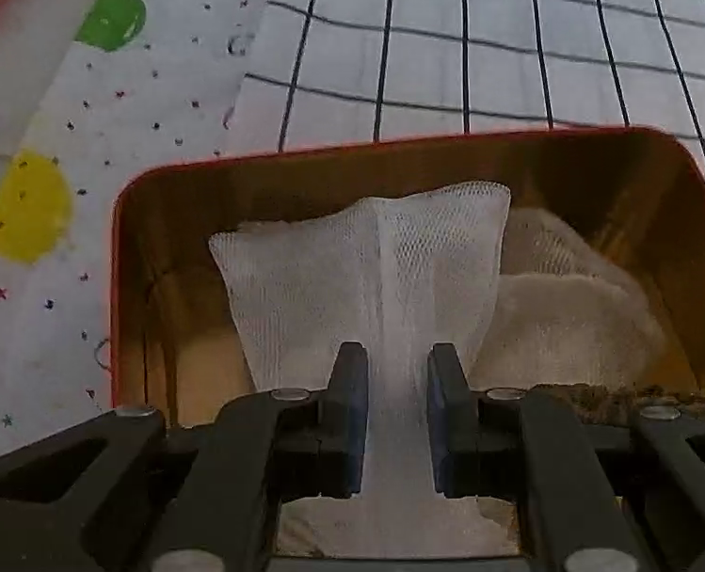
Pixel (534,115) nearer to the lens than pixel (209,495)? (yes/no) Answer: No
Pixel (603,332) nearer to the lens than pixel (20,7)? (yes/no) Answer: Yes
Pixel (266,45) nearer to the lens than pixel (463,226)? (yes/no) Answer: No
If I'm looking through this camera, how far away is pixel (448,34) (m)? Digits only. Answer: 0.326
